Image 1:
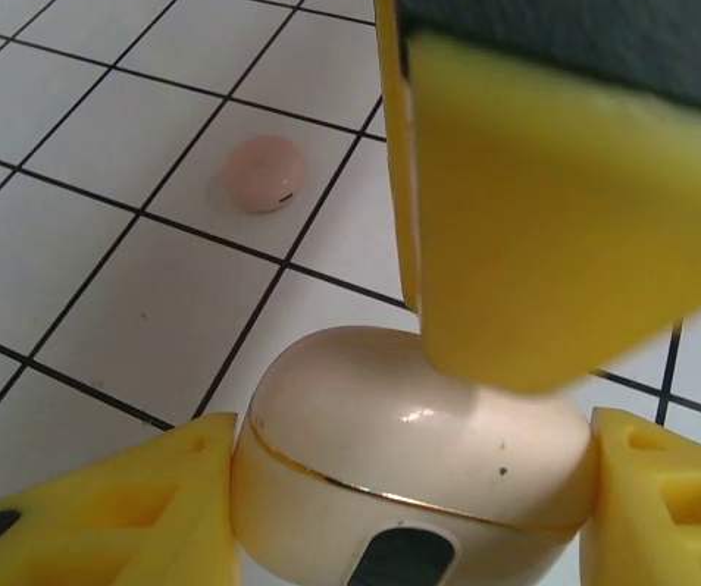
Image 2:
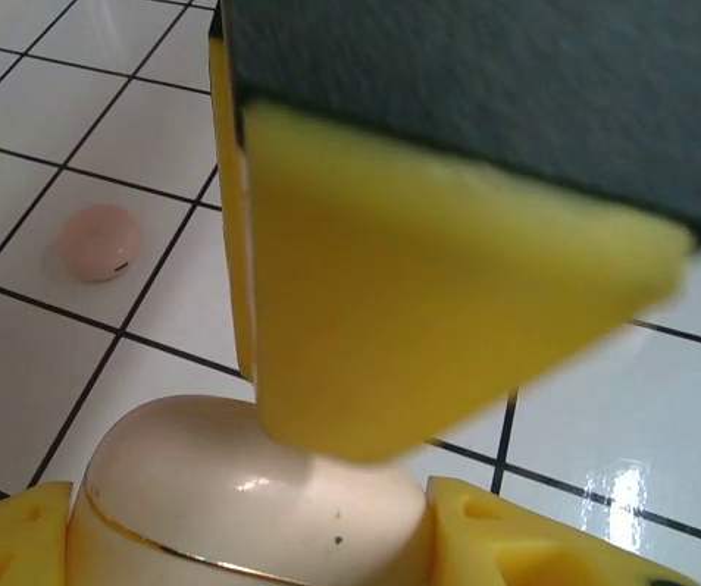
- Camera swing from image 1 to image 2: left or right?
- Right
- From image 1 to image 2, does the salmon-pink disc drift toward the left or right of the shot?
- Left
